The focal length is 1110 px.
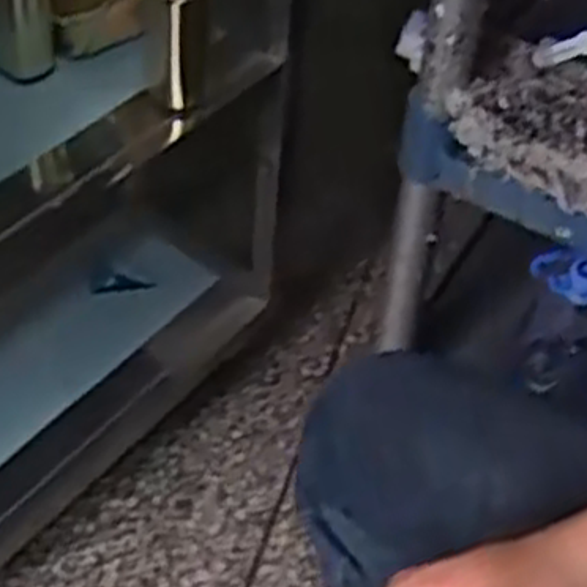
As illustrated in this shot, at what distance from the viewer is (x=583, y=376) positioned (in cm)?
102.5

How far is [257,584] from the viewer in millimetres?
1185

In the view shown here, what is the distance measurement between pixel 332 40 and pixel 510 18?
484 mm

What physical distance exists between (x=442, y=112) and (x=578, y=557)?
0.44 metres

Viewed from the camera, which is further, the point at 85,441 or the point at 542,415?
the point at 85,441

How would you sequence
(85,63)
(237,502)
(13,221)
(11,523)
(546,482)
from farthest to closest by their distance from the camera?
(237,502), (11,523), (85,63), (13,221), (546,482)

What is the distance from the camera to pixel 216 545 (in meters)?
1.21

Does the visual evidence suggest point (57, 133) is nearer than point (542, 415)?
No

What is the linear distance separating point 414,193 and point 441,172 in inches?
1.95

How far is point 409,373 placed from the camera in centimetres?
79.2

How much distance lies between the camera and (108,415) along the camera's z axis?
3.900 feet

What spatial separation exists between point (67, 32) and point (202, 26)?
0.396 ft

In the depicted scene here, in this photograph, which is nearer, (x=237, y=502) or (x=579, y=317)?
(x=579, y=317)

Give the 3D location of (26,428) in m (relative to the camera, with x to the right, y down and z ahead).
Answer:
(-0.267, 0.133, 1.138)

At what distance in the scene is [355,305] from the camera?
55.77 inches

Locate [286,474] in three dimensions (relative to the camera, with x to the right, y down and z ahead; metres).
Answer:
(-0.007, 0.201, 1.265)

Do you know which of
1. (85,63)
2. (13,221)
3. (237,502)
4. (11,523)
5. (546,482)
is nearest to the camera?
(546,482)

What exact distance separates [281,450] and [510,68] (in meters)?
0.57

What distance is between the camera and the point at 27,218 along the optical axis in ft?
2.84

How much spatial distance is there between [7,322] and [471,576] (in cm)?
79.1

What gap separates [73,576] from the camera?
118.1 cm

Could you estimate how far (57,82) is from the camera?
977 mm

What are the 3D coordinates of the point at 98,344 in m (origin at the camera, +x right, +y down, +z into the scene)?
(-0.210, 0.054, 1.214)
